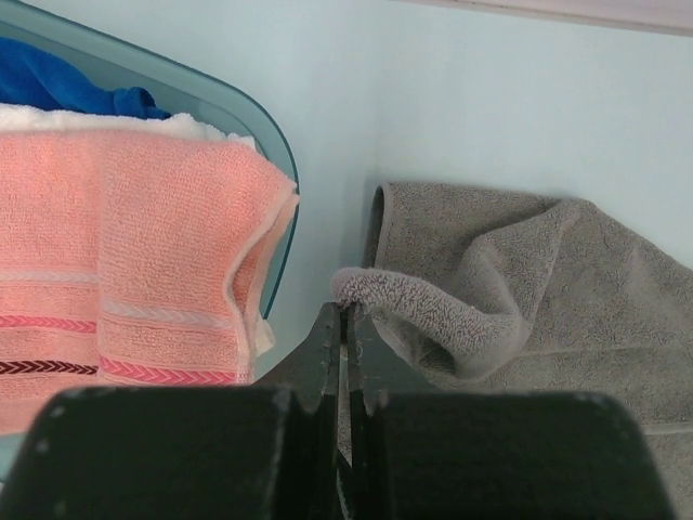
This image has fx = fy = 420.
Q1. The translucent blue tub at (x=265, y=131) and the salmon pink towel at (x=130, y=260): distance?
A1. about 104 mm

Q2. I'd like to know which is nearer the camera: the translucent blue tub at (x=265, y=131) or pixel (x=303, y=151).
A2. the translucent blue tub at (x=265, y=131)

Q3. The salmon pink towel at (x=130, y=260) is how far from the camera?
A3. about 195 mm

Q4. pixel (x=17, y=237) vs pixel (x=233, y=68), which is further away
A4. pixel (x=233, y=68)

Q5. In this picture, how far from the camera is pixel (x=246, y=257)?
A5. about 208 mm

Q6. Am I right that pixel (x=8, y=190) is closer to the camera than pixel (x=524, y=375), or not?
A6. yes

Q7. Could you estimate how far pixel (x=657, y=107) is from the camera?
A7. about 325 mm

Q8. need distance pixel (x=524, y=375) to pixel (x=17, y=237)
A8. about 330 mm

